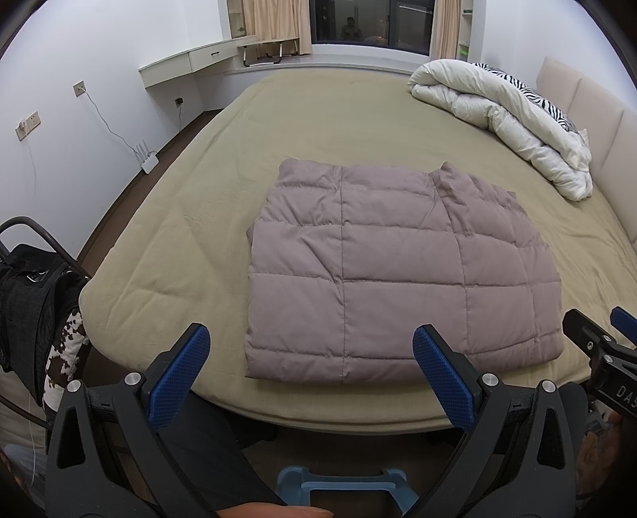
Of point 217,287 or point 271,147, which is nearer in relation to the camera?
point 217,287

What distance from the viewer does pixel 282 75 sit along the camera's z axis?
102.9cm

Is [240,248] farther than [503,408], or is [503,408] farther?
[240,248]

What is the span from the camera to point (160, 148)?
1.538 meters

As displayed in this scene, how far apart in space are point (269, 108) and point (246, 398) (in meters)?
0.772

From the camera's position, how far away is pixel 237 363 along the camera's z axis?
21.8 centimetres

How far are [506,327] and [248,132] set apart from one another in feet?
2.105

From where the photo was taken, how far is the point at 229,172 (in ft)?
1.369

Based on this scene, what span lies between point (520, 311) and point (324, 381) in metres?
0.246

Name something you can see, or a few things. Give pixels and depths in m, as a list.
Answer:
- olive cover [319, 120]: 0.564 m

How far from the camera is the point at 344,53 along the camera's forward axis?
207.6 cm

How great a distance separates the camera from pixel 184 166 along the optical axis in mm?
451

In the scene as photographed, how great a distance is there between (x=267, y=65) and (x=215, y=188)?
1.947 metres

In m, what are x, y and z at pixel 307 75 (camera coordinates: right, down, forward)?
(-0.058, -1.003, 1.019)

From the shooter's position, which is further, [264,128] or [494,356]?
[264,128]

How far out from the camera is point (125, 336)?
0.218 m

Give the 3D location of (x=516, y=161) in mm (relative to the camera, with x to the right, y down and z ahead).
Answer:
(586, -302, 499)

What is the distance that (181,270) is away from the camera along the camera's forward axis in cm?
27.8
